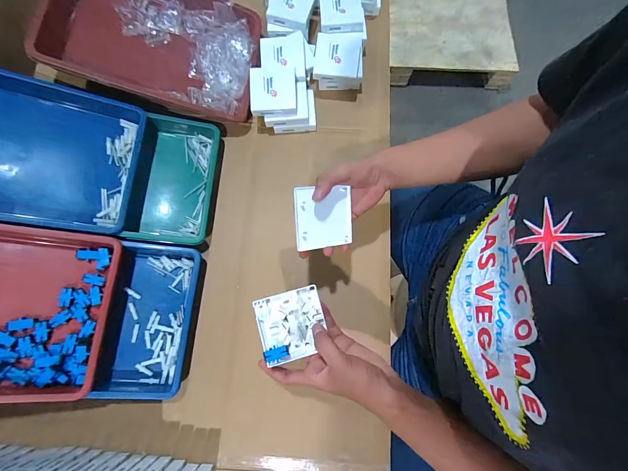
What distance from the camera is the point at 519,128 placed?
0.403 meters

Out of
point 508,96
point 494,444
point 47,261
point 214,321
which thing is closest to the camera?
point 494,444

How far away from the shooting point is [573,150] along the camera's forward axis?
23.8 centimetres

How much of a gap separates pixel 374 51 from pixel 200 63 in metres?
0.410

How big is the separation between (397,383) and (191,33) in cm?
72.9

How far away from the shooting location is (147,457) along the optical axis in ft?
1.534

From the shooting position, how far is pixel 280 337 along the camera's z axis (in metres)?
0.402

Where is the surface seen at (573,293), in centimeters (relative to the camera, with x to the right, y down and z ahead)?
(17.8, 4.0, 20.9)

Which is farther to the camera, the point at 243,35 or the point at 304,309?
the point at 243,35

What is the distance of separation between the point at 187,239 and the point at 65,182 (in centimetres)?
20.9

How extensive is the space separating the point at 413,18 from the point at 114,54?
1.462m

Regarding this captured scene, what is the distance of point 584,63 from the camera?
320mm

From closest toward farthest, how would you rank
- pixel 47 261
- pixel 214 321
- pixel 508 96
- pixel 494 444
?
pixel 494 444
pixel 47 261
pixel 214 321
pixel 508 96

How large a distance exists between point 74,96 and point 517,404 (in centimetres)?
74.0

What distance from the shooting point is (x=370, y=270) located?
0.561 m

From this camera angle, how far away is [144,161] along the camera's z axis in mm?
560

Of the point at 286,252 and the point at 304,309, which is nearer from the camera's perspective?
the point at 304,309

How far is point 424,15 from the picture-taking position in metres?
1.499

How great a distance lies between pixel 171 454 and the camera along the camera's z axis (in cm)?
48.1

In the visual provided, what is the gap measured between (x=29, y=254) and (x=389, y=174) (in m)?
0.557

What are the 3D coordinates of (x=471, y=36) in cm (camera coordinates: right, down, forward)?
(75.6, -95.7, 146.3)

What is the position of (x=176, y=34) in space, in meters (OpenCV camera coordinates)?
(-0.274, -0.399, 0.605)

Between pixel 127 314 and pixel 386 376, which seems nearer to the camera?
pixel 386 376
